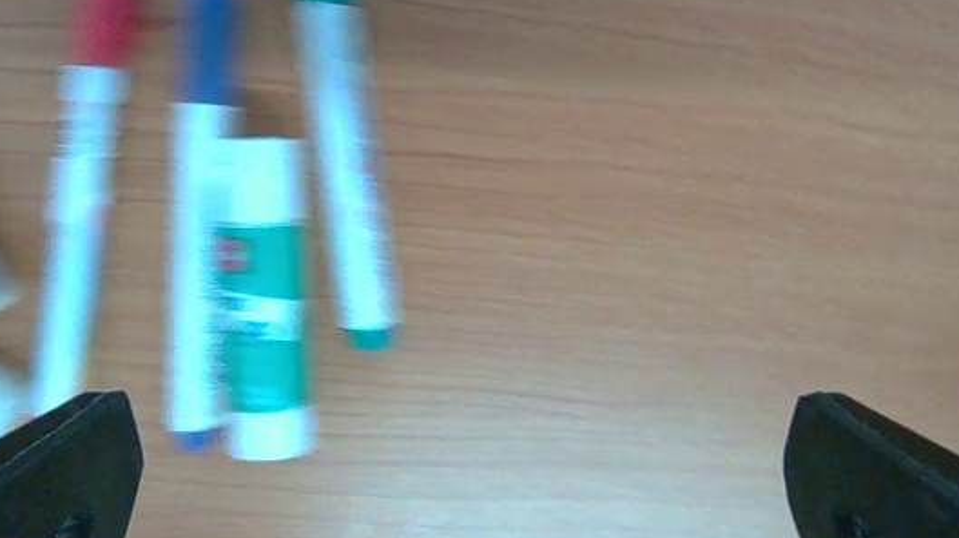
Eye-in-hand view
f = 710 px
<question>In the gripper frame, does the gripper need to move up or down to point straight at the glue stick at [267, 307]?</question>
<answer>down</answer>
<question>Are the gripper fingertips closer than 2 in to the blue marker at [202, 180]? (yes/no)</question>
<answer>no</answer>
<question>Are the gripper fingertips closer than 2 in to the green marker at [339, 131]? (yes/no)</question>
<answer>no</answer>
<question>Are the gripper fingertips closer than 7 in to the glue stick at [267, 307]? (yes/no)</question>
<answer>yes</answer>
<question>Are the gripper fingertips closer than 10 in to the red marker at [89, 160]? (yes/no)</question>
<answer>yes</answer>
